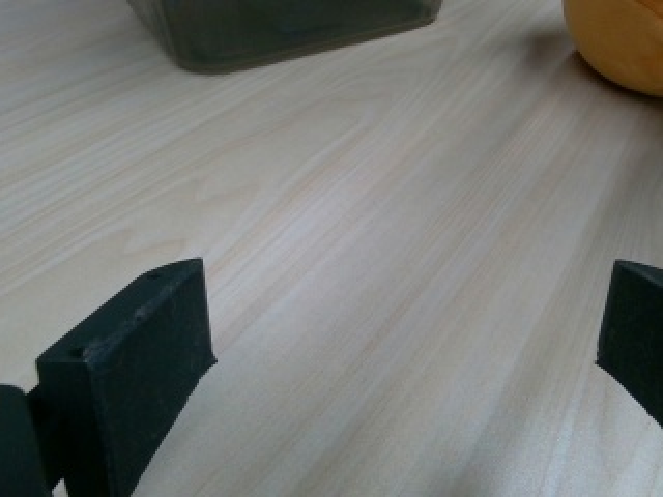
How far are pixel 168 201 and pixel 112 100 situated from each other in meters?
0.089

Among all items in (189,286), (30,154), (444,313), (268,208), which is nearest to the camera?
(189,286)

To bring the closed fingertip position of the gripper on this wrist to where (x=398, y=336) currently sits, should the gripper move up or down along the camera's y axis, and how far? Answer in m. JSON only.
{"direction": "down", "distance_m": 0.023}

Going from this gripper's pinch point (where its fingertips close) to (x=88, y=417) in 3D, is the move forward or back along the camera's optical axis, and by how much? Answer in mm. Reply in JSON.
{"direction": "back", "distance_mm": 50}

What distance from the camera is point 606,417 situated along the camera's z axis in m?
0.138

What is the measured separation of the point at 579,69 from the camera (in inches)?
11.18

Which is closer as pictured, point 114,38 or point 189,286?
point 189,286

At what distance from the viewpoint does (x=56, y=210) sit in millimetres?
194

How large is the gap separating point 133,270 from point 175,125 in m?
0.092

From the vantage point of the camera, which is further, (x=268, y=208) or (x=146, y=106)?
(x=146, y=106)

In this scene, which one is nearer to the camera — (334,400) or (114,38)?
(334,400)

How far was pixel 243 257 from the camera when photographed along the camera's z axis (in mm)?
179

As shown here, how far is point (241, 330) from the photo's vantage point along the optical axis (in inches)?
6.24

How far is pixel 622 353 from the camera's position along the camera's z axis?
0.273 feet

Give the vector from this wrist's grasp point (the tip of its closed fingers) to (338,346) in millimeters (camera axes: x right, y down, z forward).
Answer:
(-15, 26, 42)

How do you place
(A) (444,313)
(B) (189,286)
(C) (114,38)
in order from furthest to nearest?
(C) (114,38) → (A) (444,313) → (B) (189,286)

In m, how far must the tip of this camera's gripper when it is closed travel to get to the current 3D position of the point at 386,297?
0.056

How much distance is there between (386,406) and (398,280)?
50mm

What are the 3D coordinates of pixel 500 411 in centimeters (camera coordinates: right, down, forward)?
(5.4, 5.2, 14.0)

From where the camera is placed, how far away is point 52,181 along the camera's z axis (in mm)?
206

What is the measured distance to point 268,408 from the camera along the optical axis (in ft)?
0.462

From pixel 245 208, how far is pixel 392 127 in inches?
3.65

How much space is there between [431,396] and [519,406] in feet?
0.093

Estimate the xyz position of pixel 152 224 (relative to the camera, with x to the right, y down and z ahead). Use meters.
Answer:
(-0.073, -0.010, 0.190)

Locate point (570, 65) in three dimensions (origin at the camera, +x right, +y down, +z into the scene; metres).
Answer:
(0.160, -0.123, 0.288)

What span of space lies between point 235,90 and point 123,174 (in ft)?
0.272

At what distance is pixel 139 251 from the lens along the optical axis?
18.1 cm
